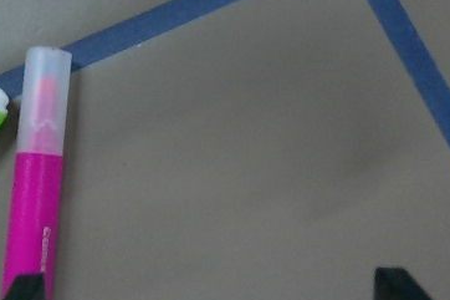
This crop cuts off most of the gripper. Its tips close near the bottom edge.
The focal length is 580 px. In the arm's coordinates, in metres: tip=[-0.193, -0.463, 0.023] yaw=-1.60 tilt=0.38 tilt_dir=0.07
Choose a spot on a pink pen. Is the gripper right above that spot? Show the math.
Pink pen: at (46, 72)
Where the gripper would land: (204, 280)
Gap right in the picture ~ -0.051 m
Gap up in the picture ~ 0.068 m
Picture right, in the arm's axes = (cos(yaw), sin(yaw)) = (cos(-1.60), sin(-1.60)) = (-0.029, -1.000)
Picture up, in the arm's axes = (-sin(yaw), cos(yaw)) = (1.000, -0.029)
Move = gap right * picture right + gap up * picture up = -0.051 * (-0.029, -1.000) + 0.068 * (1.000, -0.029) = (0.069, 0.049) m
New position = tip + move = (-0.193, -0.463) + (0.069, 0.049) = (-0.124, -0.414) m
Length of the move = sqrt(0.069**2 + 0.049**2) = 0.085 m
Lined up (within 0.02 m)? 0.085 >= 0.02, so no
